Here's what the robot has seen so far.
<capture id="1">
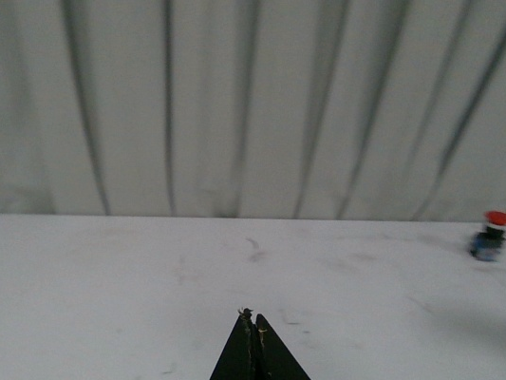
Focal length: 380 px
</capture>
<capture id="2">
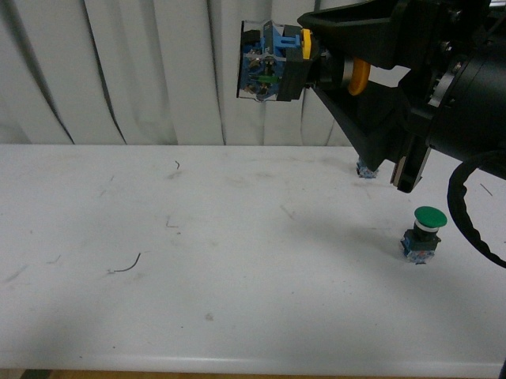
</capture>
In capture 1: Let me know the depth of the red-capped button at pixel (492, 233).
~0.582 meters

